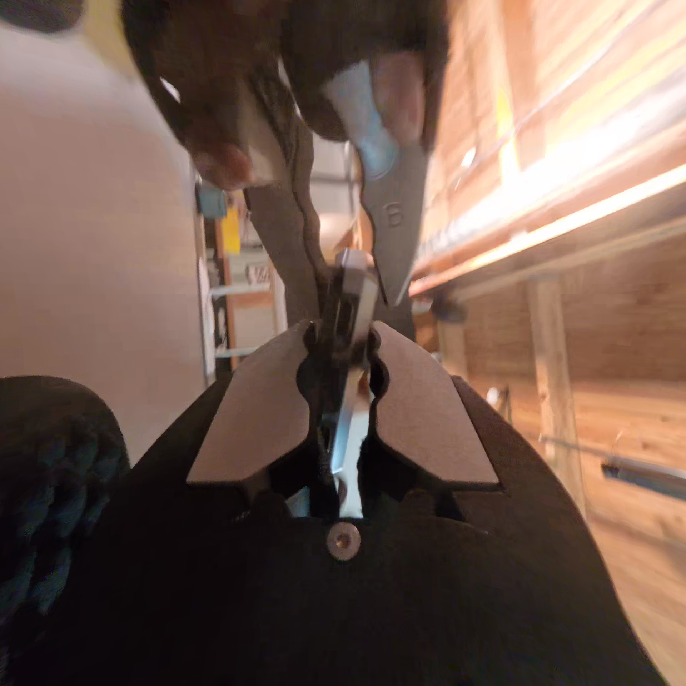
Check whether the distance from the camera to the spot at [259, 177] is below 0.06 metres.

Nope.

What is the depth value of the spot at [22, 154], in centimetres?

10.4

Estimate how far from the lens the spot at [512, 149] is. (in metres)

2.422

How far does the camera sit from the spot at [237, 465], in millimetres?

66

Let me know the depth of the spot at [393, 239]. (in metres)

0.109

